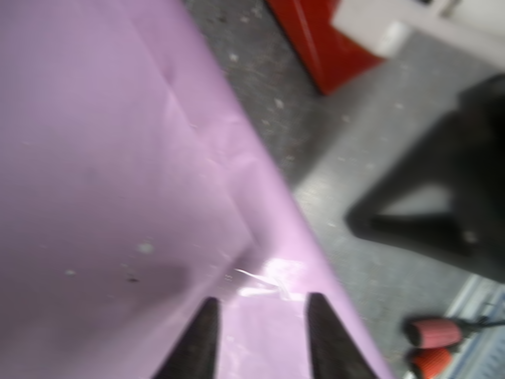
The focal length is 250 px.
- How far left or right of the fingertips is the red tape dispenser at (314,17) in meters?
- 0.033 meters right
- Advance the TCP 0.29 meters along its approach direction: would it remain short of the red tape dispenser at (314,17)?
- no
